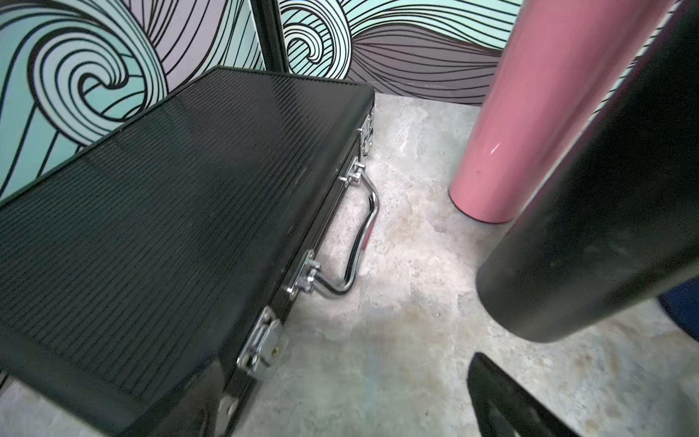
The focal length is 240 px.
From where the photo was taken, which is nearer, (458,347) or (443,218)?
(458,347)

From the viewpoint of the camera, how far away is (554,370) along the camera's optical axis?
155 mm

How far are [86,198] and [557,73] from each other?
0.306 m

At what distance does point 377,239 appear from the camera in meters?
0.218

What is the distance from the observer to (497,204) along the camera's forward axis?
0.207 meters

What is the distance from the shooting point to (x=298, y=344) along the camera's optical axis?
0.169m

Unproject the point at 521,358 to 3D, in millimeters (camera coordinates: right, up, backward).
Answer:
(116, -83, -159)

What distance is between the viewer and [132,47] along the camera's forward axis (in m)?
0.235

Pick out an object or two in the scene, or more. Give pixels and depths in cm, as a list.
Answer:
- chrome handle (359, 233): 21.0 cm

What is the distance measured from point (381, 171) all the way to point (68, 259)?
0.249 metres

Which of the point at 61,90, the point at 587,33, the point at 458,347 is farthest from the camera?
the point at 61,90

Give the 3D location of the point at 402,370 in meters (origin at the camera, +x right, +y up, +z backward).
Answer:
(0.037, -0.089, -0.158)

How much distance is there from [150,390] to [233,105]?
0.223m

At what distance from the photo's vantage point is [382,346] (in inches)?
6.55

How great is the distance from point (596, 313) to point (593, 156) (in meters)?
0.079

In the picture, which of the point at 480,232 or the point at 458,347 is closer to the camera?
the point at 458,347

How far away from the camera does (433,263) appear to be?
202 mm

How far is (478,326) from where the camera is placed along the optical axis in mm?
172
